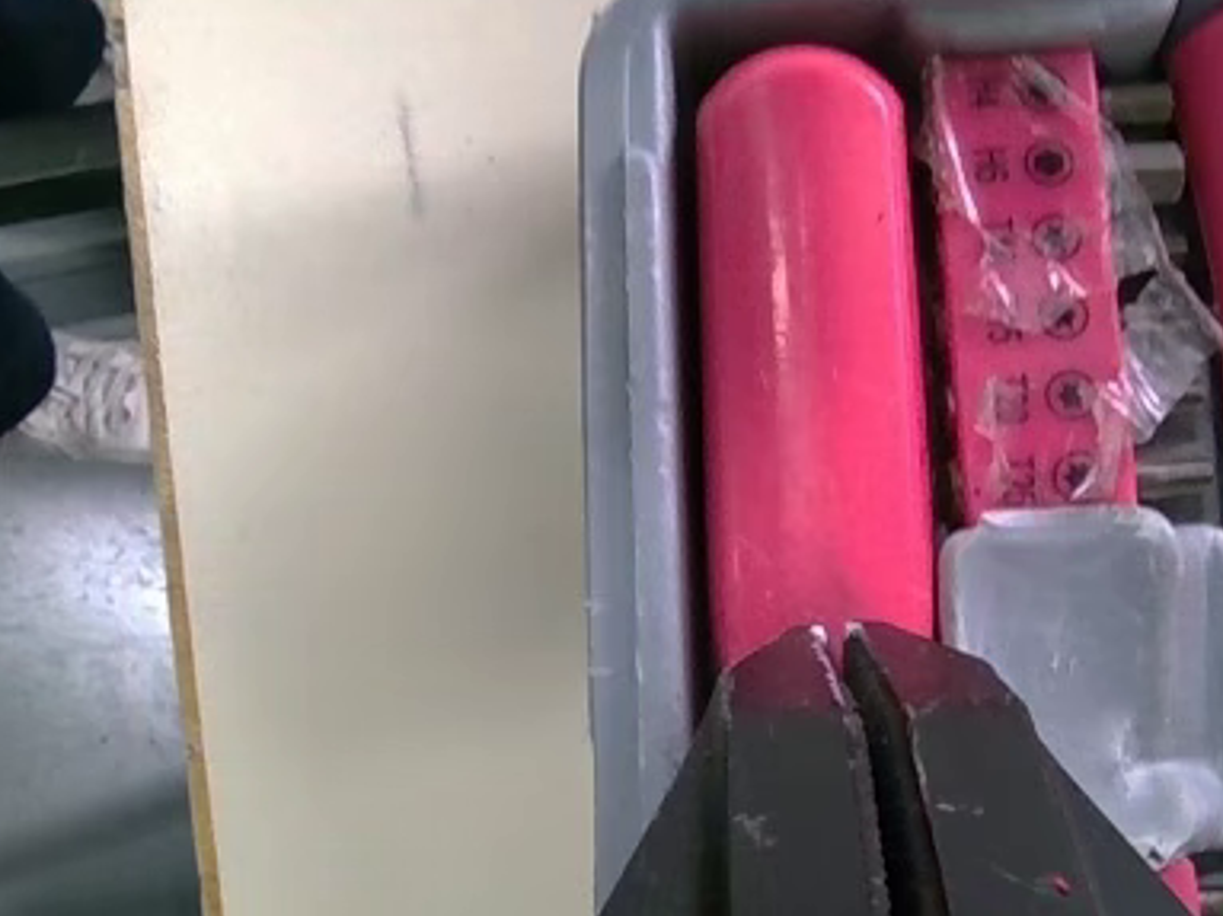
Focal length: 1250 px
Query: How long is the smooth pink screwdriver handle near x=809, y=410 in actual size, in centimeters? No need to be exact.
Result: 5 centimeters.
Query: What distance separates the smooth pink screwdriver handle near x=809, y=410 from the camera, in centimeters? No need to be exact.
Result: Roughly 10 centimeters from the viewpoint.
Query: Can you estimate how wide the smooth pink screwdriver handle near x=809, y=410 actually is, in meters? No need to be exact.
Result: Looks like 0.02 meters.
